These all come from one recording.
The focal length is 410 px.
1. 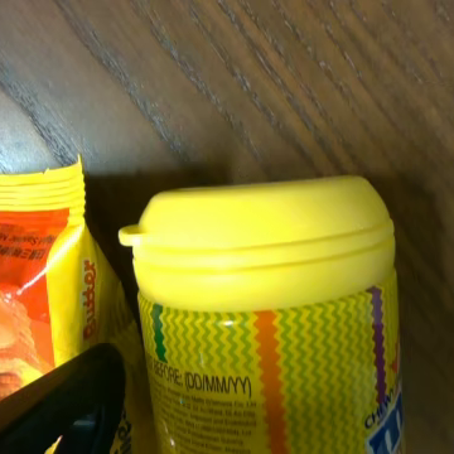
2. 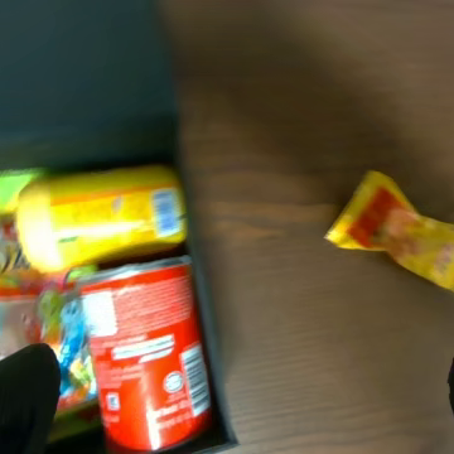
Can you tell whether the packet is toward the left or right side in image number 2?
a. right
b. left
a
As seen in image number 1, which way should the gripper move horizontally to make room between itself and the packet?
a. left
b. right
b
